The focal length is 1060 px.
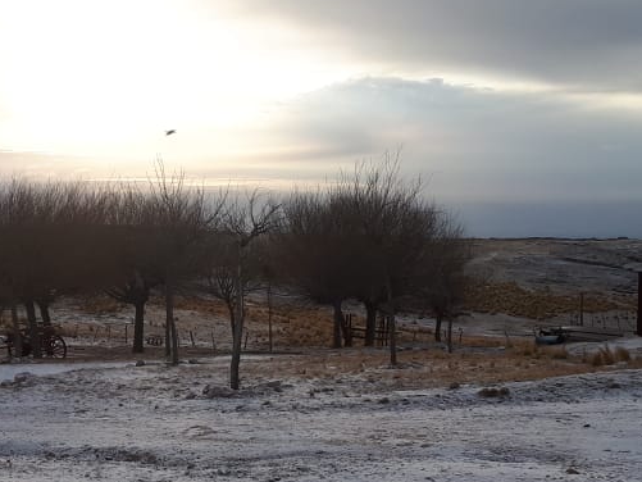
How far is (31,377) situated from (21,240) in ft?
34.1

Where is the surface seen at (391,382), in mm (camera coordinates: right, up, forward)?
(1273, -2599, 19590)

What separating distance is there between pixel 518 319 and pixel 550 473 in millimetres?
43022

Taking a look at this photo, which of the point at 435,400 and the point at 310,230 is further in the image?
the point at 310,230

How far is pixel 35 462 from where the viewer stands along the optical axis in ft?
41.0

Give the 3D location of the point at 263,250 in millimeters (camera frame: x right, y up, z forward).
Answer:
(-2420, -404, 44160)

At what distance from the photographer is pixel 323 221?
39.6 metres

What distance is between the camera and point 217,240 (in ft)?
115

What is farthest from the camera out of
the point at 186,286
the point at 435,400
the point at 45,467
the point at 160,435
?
the point at 186,286

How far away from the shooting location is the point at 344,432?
1435 cm

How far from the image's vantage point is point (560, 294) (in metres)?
69.1

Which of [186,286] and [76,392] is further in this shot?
[186,286]

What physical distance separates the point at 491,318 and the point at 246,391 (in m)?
36.2

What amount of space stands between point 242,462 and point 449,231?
35114mm

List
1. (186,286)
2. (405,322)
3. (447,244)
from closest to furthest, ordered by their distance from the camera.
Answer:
(186,286)
(447,244)
(405,322)

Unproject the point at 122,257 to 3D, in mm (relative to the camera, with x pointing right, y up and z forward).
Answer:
(-6191, -493, 32598)

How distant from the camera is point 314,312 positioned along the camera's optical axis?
6041cm

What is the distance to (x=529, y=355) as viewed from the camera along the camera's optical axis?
1029 inches

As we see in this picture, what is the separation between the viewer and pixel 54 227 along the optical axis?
3159 centimetres

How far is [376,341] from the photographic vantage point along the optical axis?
130 ft

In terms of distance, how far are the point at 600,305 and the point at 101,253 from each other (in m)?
35.5

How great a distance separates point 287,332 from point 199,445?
98.3ft

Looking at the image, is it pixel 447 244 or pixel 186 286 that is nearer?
pixel 186 286
